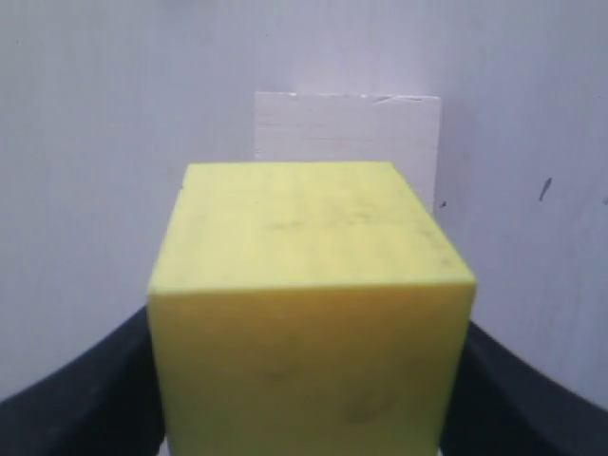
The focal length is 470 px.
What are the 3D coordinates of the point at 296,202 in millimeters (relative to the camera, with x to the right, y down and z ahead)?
(-1, -1, 99)

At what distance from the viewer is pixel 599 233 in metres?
0.263

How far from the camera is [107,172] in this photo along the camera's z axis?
31.3 cm

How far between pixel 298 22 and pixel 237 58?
0.137 ft

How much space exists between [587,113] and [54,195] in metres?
0.333

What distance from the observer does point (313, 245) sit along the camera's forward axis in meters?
0.084

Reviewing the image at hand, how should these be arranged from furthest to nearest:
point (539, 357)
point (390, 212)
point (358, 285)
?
point (539, 357), point (390, 212), point (358, 285)

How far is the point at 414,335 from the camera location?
0.080m

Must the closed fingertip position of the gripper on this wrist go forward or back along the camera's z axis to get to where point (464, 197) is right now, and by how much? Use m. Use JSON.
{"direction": "forward", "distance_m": 0.153}

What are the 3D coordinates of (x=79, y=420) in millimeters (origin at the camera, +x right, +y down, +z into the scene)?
(-31, 29, 65)

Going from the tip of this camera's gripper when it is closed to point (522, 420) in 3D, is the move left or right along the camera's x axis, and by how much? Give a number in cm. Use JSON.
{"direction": "right", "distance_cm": 3.0}

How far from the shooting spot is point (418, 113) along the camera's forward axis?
19.1cm

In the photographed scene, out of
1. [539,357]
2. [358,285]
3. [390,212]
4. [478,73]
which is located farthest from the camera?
[539,357]

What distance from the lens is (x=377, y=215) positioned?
3.73 inches

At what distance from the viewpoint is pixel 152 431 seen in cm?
9.6

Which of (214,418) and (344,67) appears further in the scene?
(344,67)

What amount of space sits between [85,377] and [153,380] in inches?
0.73

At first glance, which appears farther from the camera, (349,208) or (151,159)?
(151,159)

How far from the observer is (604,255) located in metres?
0.265

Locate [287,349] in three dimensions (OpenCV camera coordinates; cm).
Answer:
(-0.2, 2.4, 7.8)

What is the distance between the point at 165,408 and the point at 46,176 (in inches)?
11.35

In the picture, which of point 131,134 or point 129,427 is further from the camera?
point 131,134

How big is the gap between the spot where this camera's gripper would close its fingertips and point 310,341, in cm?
4.3

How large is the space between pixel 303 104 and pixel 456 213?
0.418 ft

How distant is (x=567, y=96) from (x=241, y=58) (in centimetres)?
18.2

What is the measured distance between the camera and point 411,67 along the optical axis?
26.3cm

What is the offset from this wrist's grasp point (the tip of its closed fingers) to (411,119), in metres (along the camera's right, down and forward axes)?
(0.043, -0.068, 0.073)
